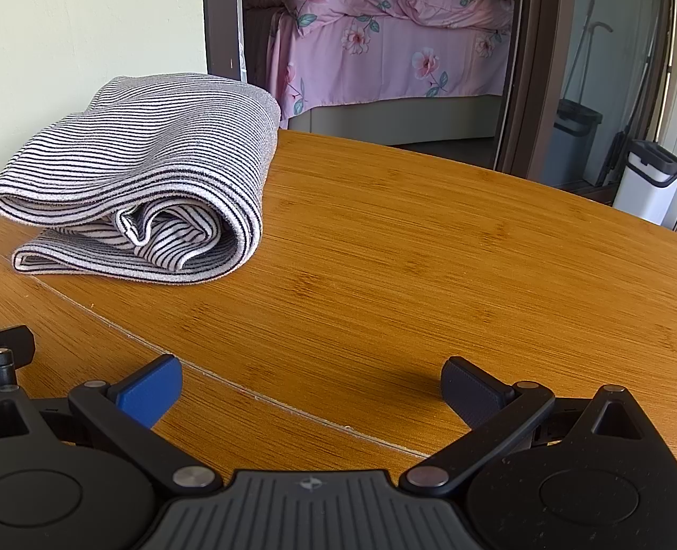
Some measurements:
What's the z-distance of the pink bed near (x=391, y=45) from the camera, in centimetres? Leave out the unit. Answer: 117.1
How far is the table near (x=439, y=279) from where the picture was taken, in centimetres? Leave out the unit. Answer: 20.0
the surface at (x=272, y=242) vs the striped garment near (x=151, y=194), which is further away Answer: surface at (x=272, y=242)
Estimate the distance from the camera to the surface at (x=256, y=541). Answer in centimetres. Leave out the unit. Answer: 4.3
Measure the striped garment near (x=151, y=194) to the table near (x=439, y=279), straight line. Answer in centimetres. Leave out the unit. Answer: 14.4
Could you check if the surface at (x=112, y=332) is closer to the camera than 8.5 cm? (yes/no) Answer: No.
Verify: the surface at (x=61, y=508) has smaller depth from the camera than the surface at (x=169, y=248). (yes/no) Answer: Yes.
For this image, determine the depth of the surface at (x=134, y=336). Answer in centimetres. Leave out the unit. Answer: 16.0
